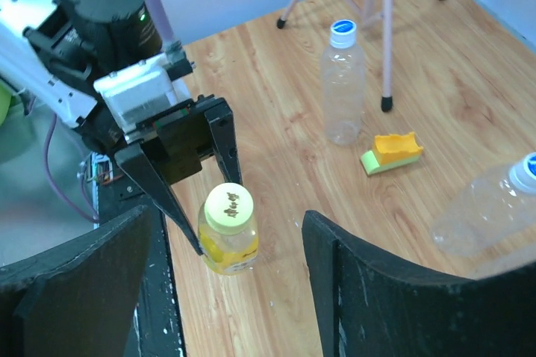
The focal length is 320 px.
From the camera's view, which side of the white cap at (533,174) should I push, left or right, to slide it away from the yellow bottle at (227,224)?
Left.

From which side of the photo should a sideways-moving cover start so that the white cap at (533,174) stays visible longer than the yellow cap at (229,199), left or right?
Left.

